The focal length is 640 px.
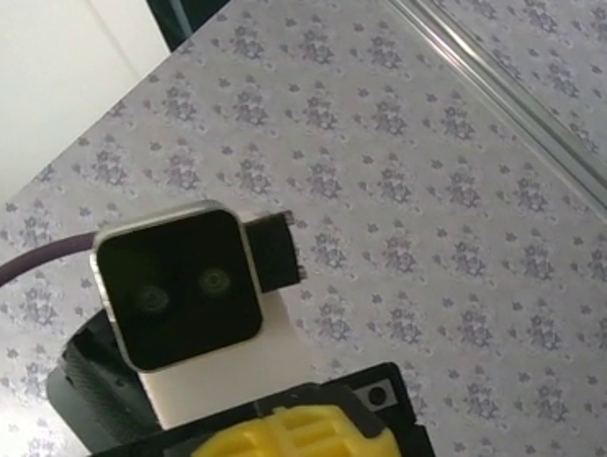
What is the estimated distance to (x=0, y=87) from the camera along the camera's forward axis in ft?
7.971

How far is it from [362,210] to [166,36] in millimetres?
2699

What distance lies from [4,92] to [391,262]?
2127 mm

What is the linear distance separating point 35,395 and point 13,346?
63 millimetres

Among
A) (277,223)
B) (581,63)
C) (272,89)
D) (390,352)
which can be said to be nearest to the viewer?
(277,223)

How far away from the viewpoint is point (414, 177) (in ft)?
2.641

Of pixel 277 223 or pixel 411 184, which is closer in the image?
pixel 277 223

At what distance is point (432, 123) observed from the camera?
0.819m

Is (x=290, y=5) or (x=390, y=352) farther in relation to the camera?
(x=290, y=5)

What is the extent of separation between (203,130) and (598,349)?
1.839 feet

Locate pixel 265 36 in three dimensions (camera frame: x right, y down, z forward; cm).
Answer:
(-4.6, -24.2, 84.5)

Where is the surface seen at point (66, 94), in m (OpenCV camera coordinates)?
(-0.958, -0.539, 2.739)

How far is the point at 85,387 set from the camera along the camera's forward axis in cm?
26.1

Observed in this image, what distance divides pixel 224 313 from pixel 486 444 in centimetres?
63.2

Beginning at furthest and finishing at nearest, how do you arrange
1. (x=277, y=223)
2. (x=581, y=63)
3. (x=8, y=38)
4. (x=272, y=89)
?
1. (x=8, y=38)
2. (x=272, y=89)
3. (x=581, y=63)
4. (x=277, y=223)

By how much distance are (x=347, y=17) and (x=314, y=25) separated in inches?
1.73

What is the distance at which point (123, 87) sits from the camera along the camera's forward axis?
3.042 metres

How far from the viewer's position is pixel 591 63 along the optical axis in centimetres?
66.1

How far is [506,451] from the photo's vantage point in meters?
0.730

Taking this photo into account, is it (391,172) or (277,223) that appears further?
(391,172)

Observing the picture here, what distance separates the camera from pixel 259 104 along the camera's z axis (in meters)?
0.828

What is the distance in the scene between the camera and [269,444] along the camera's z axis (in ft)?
0.507

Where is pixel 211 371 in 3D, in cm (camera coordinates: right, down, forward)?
(-2.9, 4.6, 20.5)
